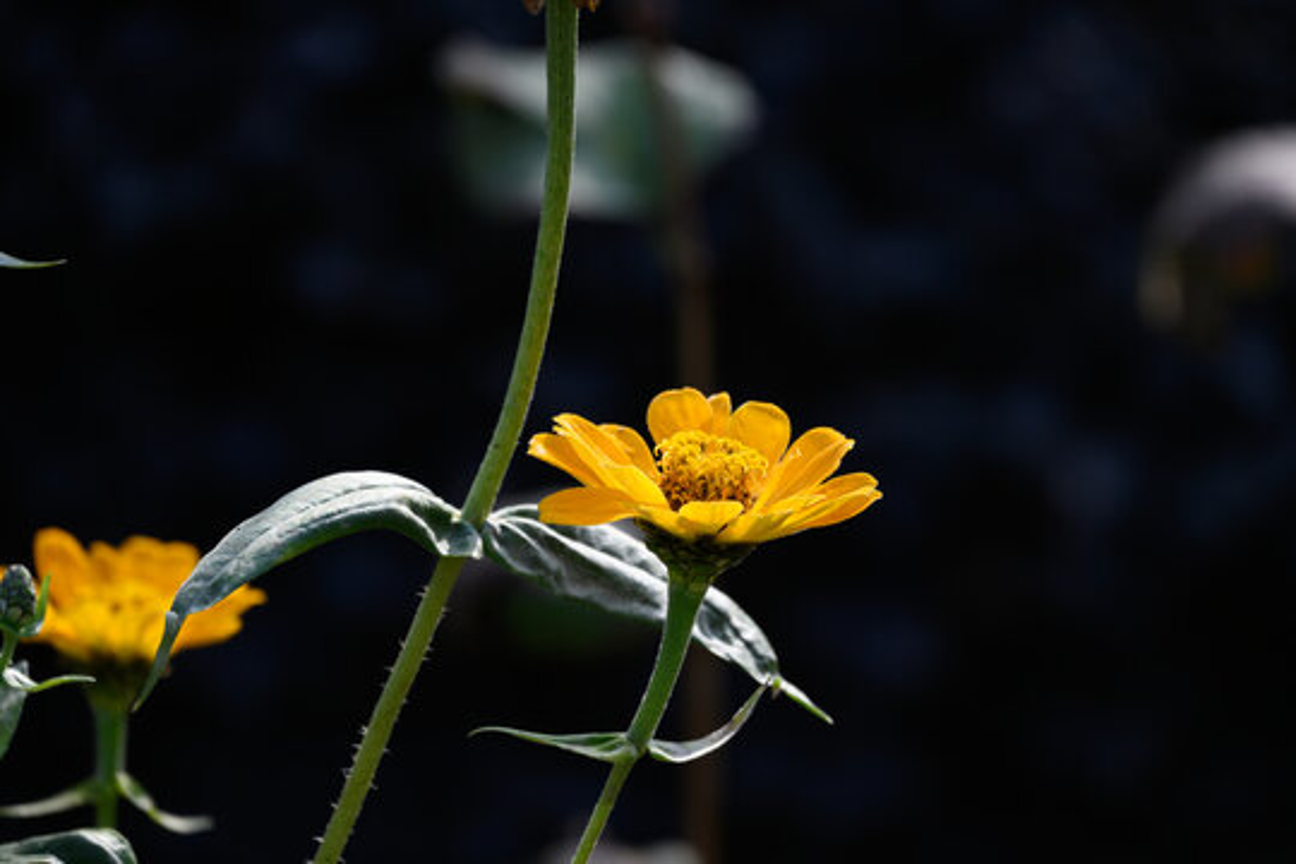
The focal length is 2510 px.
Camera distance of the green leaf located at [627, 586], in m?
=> Roughly 0.340 m.
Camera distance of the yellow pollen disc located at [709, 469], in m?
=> Roughly 0.350 m.
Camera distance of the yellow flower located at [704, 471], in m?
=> Roughly 0.350 m.
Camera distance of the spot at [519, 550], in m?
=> Roughly 0.327 m.
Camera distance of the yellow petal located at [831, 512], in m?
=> Roughly 0.320 m.
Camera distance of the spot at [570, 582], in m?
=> Roughly 0.330 m.
